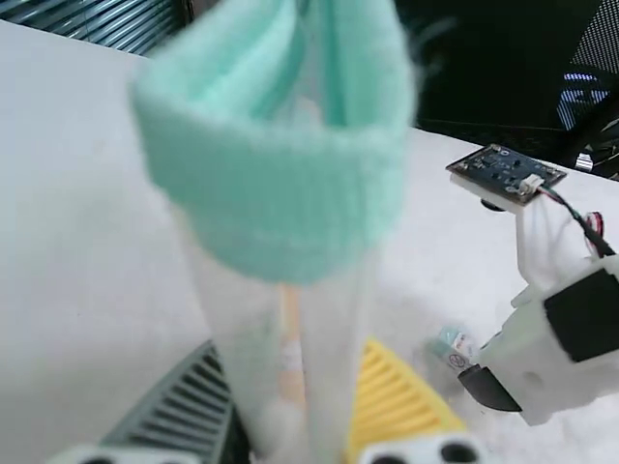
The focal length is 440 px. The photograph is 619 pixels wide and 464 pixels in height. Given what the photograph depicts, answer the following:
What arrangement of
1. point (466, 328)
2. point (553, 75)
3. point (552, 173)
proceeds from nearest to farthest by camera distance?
1. point (552, 173)
2. point (466, 328)
3. point (553, 75)

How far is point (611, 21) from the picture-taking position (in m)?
0.602

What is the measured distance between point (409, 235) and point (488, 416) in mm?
146

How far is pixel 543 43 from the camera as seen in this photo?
627 mm

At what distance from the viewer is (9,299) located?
0.259 metres

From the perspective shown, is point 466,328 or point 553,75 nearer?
point 466,328

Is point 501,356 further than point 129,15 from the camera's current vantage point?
No

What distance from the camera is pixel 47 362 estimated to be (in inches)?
9.29

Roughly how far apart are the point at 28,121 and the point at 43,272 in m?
0.175

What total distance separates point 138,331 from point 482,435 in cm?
20.5

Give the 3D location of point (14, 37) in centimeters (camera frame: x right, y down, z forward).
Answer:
(-32.1, -21.2, 47.1)

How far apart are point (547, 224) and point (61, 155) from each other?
35.1 cm

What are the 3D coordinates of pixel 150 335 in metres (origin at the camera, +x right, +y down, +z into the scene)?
(-0.094, 0.061, 0.257)

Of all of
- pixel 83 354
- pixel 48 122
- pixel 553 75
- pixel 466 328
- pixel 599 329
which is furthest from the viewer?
pixel 553 75

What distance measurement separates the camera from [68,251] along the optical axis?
289 mm

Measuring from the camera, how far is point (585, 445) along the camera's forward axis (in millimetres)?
254

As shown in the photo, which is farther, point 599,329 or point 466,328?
point 466,328

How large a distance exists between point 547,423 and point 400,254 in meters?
0.143

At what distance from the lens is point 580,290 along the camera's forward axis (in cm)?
17.1

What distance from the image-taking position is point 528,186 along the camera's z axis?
20.0 centimetres

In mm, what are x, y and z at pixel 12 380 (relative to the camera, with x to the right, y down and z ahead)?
(-155, 77, 227)

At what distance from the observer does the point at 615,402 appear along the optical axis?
27.7cm
